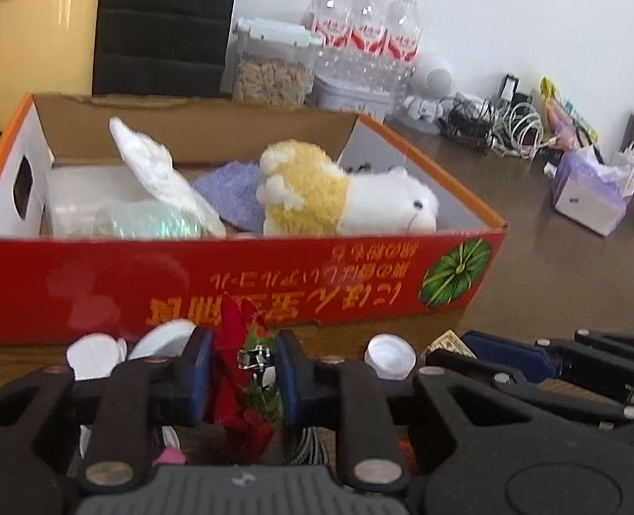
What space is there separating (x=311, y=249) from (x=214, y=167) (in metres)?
0.233

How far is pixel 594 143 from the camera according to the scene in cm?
87.2

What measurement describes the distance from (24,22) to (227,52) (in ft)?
0.984

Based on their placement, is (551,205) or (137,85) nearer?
(137,85)

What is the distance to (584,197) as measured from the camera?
1.848 feet

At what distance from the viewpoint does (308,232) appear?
0.283 meters

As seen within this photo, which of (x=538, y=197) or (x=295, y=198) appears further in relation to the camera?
(x=538, y=197)

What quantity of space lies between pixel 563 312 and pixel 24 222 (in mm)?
433

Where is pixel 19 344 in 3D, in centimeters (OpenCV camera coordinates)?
(-15.3, 4.9, 20.0)

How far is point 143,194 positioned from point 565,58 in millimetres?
951

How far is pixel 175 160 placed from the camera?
40.8cm

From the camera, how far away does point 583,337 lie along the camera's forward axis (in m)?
0.218

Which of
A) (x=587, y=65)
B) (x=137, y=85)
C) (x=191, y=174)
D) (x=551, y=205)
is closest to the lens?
(x=191, y=174)

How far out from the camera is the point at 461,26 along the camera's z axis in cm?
73.3

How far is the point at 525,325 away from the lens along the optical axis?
0.341m

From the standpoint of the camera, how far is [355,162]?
460 mm

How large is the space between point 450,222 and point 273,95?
13.43 inches

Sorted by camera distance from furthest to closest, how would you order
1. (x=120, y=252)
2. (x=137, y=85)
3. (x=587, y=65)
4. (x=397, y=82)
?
1. (x=587, y=65)
2. (x=397, y=82)
3. (x=137, y=85)
4. (x=120, y=252)

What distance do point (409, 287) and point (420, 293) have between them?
0.046 ft

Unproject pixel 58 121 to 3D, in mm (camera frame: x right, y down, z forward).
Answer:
(-220, -117, 337)

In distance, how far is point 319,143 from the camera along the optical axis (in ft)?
1.518

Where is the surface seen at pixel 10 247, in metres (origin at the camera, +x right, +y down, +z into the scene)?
(-0.129, -0.003, 0.163)

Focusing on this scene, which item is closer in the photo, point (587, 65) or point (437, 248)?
point (437, 248)
